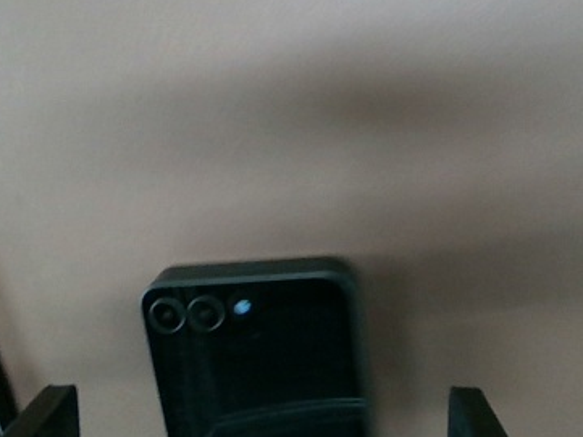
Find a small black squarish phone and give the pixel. (259, 376)
